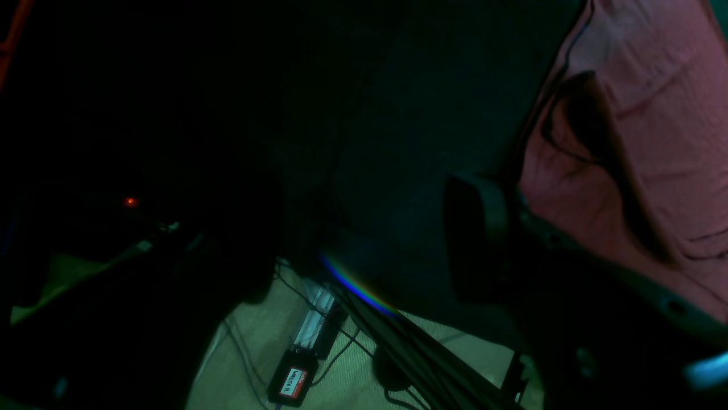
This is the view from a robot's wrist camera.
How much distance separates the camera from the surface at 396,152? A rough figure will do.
about 17 centimeters
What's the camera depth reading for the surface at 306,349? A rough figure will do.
about 87 centimeters
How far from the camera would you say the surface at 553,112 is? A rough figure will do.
about 22 centimeters
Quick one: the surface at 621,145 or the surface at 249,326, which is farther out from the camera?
the surface at 249,326
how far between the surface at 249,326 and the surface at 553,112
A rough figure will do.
about 87 centimeters
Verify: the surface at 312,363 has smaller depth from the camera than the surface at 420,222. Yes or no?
no
